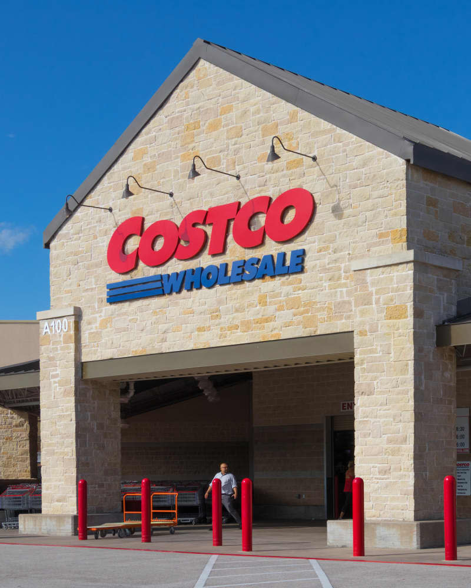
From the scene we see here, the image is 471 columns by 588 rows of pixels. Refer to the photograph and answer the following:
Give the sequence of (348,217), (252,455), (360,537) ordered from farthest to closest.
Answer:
(252,455)
(348,217)
(360,537)

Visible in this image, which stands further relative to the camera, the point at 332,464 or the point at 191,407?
the point at 191,407

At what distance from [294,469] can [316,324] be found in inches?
323

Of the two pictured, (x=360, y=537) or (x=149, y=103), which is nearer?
(x=360, y=537)

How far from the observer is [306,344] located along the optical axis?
57.2ft

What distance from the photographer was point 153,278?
20328 mm

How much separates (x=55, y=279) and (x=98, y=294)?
1642 millimetres

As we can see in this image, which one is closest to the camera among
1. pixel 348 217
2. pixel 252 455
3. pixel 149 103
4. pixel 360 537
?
pixel 360 537

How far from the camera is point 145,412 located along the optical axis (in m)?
28.5

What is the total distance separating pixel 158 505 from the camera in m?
23.6

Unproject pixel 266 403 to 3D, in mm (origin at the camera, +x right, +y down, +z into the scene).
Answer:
(826, 2935, 25266)

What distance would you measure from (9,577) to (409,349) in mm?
7388

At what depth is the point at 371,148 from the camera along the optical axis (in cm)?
1691

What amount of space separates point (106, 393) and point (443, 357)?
8862 millimetres

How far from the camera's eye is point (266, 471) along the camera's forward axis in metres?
25.1

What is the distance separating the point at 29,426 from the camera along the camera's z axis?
3034 centimetres

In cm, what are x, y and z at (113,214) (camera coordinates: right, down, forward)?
(-276, -180, 2144)

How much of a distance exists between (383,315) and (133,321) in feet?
21.3

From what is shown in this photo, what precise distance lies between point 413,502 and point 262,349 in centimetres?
433

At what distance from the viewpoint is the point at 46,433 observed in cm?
2195

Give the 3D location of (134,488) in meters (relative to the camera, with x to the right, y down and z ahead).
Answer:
(-2.62, 5.05, 24.52)

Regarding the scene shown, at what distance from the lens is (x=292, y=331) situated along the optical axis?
58.0 feet

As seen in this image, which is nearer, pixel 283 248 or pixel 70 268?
pixel 283 248
